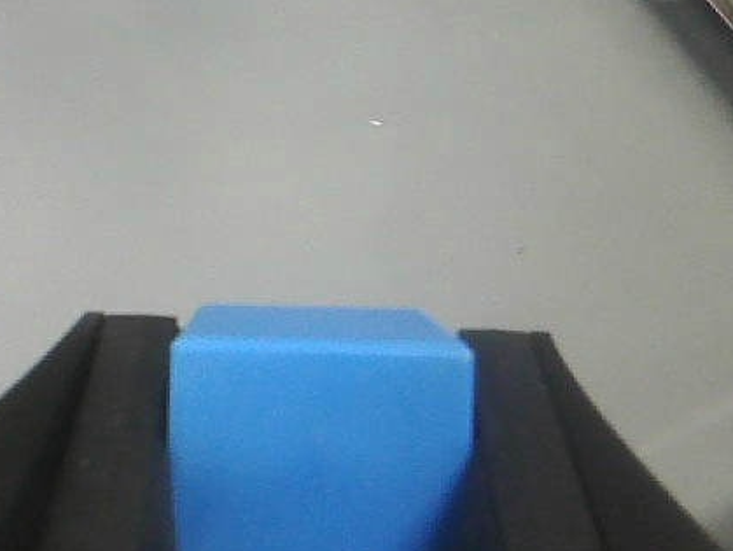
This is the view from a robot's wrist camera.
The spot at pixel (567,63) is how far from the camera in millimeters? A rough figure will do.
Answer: I'd estimate 1514 mm.
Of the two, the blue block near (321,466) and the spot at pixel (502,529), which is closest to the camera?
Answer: the spot at pixel (502,529)
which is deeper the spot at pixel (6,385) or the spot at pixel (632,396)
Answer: Looks like the spot at pixel (632,396).
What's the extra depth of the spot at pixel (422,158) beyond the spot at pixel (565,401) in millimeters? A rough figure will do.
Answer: Roughly 1221 mm.
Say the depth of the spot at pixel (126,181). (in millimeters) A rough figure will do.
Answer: Roughly 1223 mm from the viewpoint.
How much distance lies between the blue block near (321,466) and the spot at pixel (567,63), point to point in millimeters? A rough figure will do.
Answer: About 1489 mm.
